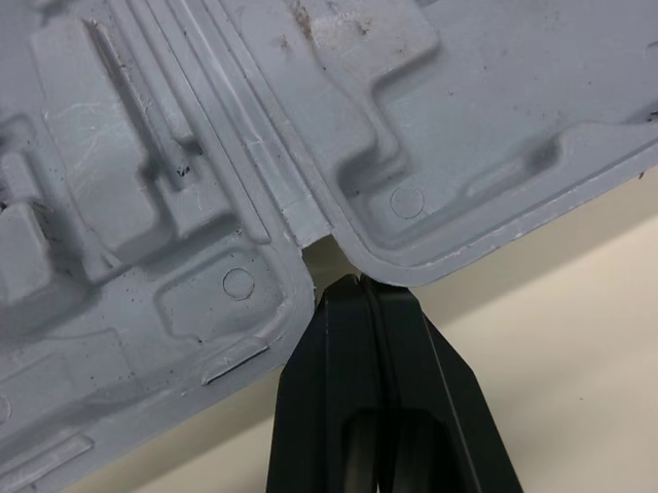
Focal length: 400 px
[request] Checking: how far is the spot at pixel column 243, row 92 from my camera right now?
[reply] 9 cm
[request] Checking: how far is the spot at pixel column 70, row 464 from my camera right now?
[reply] 8 cm
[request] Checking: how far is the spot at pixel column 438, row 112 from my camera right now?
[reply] 10 cm
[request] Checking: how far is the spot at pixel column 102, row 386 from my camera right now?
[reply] 10 cm
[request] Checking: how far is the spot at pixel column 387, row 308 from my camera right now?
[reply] 8 cm
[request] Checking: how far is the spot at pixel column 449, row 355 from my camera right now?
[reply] 7 cm
